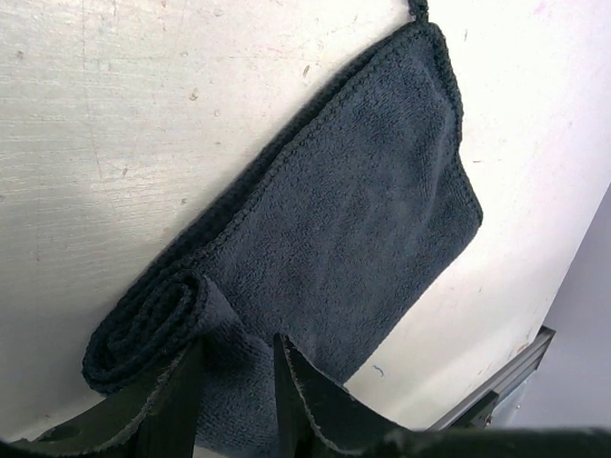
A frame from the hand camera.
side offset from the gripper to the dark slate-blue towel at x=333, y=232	4 centimetres right.
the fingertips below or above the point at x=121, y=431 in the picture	Above.
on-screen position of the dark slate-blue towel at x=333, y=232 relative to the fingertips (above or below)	Above.
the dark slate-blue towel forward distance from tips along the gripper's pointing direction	5 centimetres.
